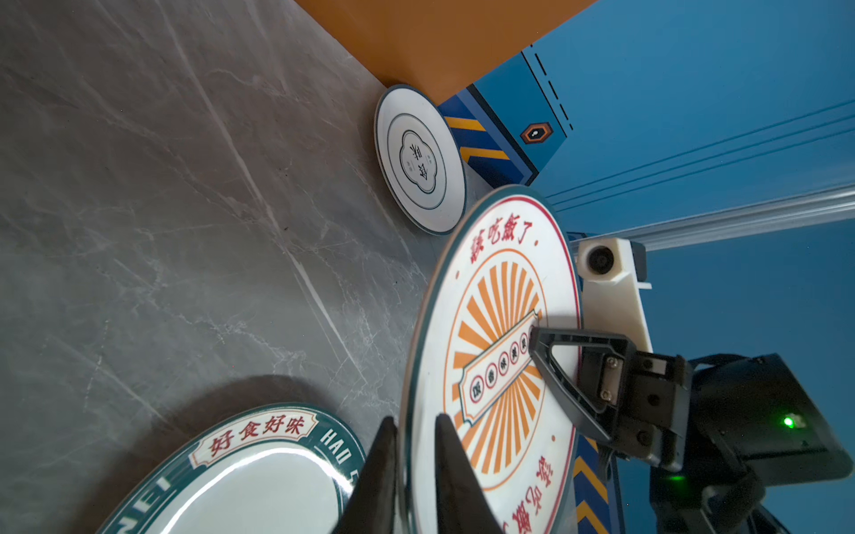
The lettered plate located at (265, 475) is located 6.7 in from the end effector's fingertips.
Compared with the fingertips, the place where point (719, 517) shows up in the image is lower.
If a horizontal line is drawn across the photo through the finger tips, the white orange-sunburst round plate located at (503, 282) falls above it.
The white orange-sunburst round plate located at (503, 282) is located 3.4 in from the end effector's fingertips.
